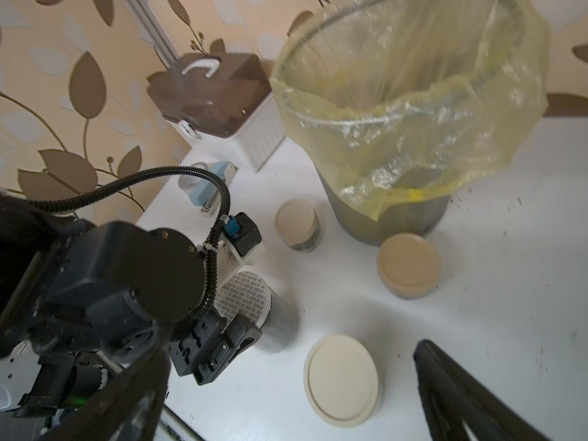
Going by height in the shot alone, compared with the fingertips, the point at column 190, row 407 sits lower.
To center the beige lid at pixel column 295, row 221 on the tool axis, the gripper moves 0.3 in right and 5.1 in down.
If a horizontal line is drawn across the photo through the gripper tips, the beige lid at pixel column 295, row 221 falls above it.
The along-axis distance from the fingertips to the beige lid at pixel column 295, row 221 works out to 14.0 in.
